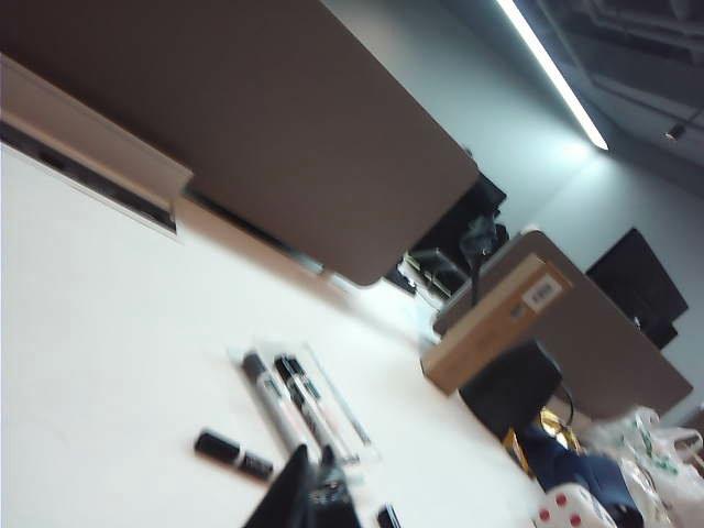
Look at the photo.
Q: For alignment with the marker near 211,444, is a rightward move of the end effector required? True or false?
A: false
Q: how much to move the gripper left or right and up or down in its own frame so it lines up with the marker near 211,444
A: To center the marker near 211,444 on the tool axis, the gripper moves 10.4 cm to the left and 21.9 cm down.
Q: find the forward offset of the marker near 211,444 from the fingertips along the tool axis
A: Along where the gripper points, the separation between its tips and the marker near 211,444 is 19.7 cm.
